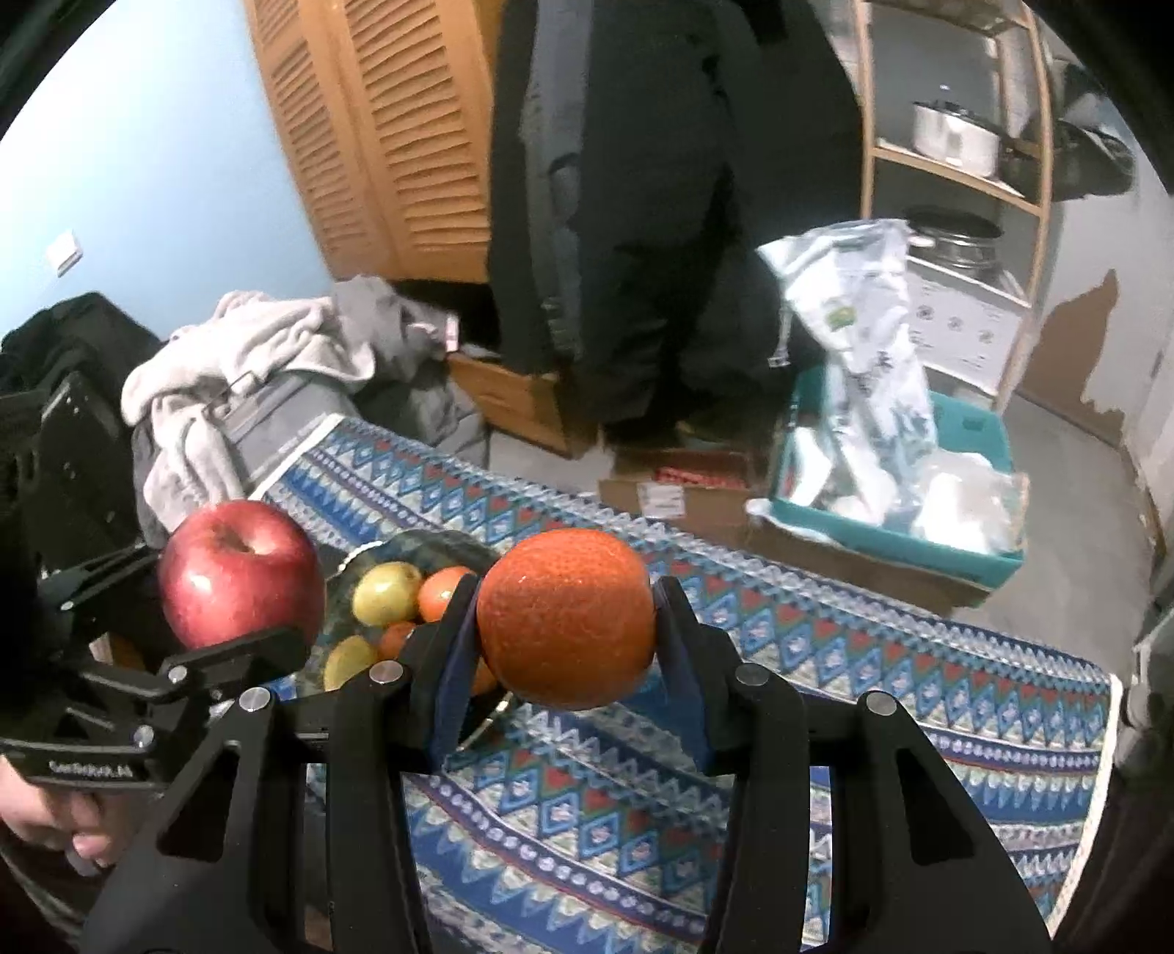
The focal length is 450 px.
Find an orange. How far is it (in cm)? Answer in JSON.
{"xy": [564, 607], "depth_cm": 9.2}
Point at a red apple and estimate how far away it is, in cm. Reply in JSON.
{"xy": [238, 568], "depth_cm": 12.0}
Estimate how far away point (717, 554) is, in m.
0.389
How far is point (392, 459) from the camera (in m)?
0.567
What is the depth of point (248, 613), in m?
0.117
